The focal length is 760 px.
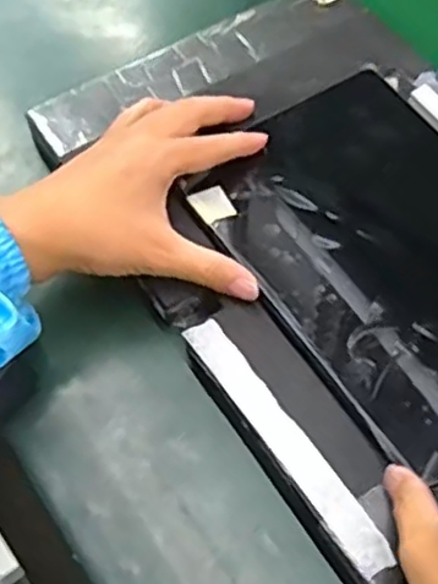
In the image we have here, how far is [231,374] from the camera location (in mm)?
431

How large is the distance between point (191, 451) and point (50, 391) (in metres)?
0.091

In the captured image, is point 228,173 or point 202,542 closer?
point 202,542

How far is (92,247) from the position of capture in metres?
0.425

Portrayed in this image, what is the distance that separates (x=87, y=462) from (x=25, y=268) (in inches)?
4.41

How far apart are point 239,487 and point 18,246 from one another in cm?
17.7

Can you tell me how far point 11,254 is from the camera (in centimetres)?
40.8

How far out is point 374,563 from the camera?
1.221 feet

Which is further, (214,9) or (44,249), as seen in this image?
(214,9)

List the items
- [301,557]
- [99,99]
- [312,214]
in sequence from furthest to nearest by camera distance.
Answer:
[99,99], [312,214], [301,557]

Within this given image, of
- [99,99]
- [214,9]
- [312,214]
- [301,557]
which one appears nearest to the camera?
[301,557]

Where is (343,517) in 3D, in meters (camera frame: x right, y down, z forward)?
(0.065, 0.118, 0.386)

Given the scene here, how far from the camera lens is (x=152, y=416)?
443mm

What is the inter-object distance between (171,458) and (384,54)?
1.075 feet

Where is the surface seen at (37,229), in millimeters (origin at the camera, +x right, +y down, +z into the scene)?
(-97, -32, 416)

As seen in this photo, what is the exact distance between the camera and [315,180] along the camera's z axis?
490 millimetres

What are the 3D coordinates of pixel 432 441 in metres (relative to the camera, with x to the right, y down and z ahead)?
(0.112, 0.078, 0.390)

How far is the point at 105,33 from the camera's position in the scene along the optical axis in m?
0.616

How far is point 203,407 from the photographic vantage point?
0.445m

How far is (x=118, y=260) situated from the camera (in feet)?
1.420

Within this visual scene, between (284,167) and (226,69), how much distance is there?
4.32 inches

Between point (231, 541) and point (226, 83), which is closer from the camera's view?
point (231, 541)

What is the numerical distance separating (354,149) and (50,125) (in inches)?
8.03
